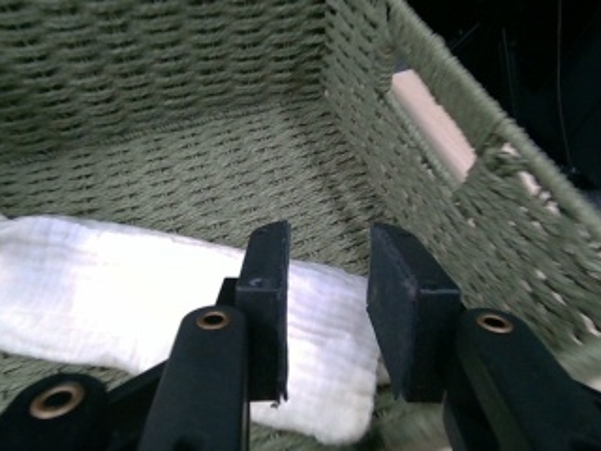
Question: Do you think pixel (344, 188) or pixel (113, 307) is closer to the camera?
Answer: That's pixel (113, 307).

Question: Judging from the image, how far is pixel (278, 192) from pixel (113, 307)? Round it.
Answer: The distance is about 5 in.

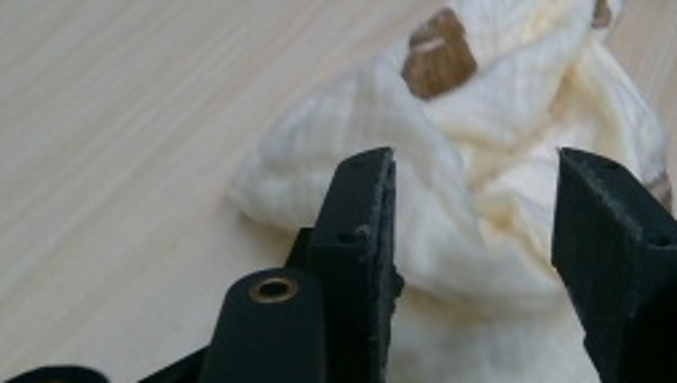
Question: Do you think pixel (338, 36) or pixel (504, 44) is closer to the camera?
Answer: That's pixel (504, 44).

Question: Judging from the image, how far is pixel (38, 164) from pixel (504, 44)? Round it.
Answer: The distance is about 7 in.

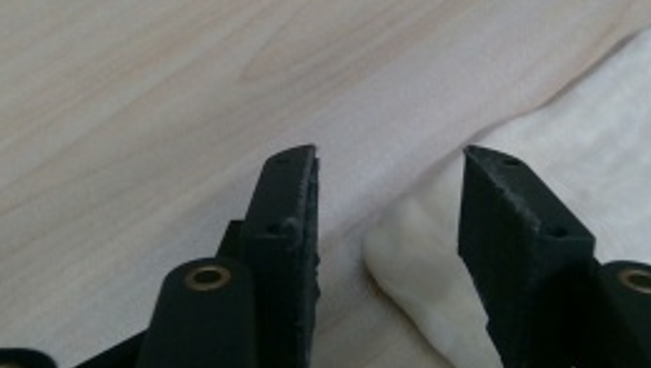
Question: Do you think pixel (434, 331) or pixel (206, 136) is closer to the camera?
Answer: That's pixel (434, 331).

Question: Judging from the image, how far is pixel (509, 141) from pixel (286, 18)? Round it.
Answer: The distance is about 3 in.

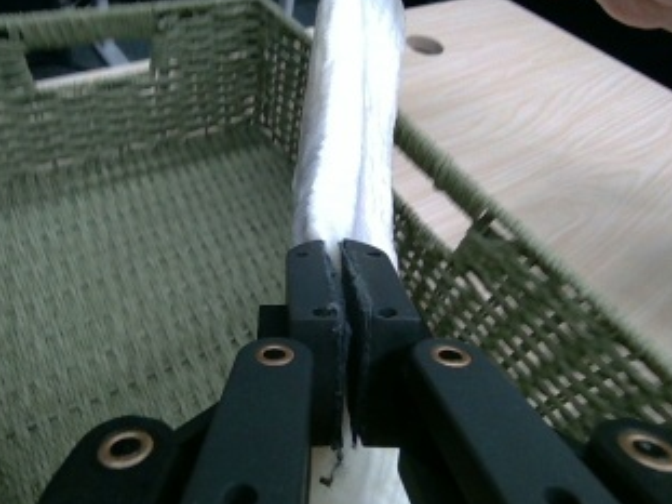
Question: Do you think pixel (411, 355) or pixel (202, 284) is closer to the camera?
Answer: That's pixel (411, 355).

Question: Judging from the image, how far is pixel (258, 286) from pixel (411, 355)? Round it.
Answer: The distance is about 10 in.

